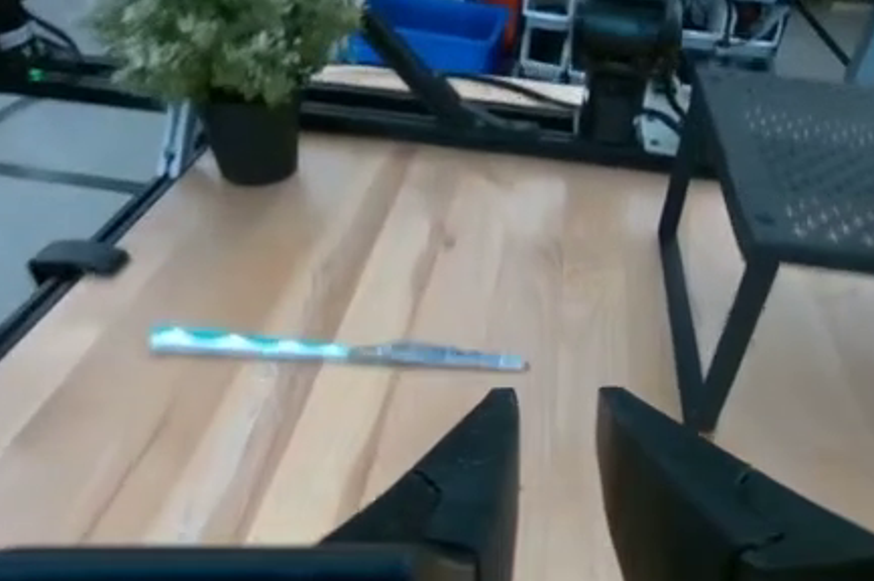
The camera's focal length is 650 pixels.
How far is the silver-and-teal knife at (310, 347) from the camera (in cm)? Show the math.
Physical span: about 22.7 cm
Opposite edges: (149, 339), (520, 359)
Apparent span = sqrt((520 - 149)^2 + (359 - 339)^2) = 372 px
Distance = focal length * physical span / apparent span = 650 * 22.7 / 372 = 39.7 cm
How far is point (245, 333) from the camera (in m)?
0.405
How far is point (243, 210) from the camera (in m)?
0.516
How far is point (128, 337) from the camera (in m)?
0.401
